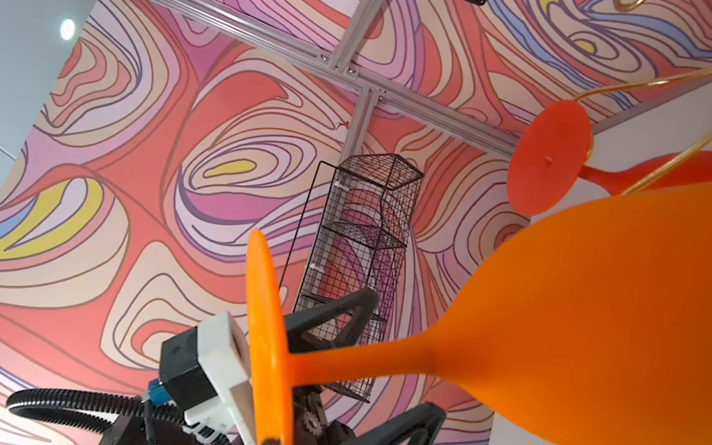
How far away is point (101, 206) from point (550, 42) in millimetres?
784

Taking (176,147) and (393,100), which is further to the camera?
(393,100)

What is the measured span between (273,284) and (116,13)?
2.914 ft

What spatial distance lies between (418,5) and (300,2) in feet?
0.695

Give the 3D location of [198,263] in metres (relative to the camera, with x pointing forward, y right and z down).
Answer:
(0.733, -0.290, 0.070)

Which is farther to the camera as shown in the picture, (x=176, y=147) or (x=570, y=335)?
(x=176, y=147)

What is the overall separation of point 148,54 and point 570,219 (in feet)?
2.743

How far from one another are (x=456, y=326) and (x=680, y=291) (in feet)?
0.175

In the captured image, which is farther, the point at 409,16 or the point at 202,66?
the point at 202,66

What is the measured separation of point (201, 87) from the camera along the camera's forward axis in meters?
0.789

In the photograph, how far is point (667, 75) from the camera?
716 mm

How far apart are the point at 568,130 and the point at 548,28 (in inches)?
18.54

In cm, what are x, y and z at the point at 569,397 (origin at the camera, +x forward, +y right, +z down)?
(12.6, 5.5, 4.4)

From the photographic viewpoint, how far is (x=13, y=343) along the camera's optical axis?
611 millimetres

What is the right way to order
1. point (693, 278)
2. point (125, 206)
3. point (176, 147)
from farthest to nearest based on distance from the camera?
1. point (176, 147)
2. point (125, 206)
3. point (693, 278)

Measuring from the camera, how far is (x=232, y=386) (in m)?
0.227

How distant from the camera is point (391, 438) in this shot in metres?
0.232

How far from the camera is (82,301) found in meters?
0.657

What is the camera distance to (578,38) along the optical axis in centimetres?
70.2

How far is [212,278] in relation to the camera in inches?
29.03

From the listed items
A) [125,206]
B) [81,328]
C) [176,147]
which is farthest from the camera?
[176,147]

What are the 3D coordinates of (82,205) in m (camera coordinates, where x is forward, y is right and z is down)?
(0.681, -0.487, -0.029)

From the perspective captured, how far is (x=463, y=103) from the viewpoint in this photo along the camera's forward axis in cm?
90.3
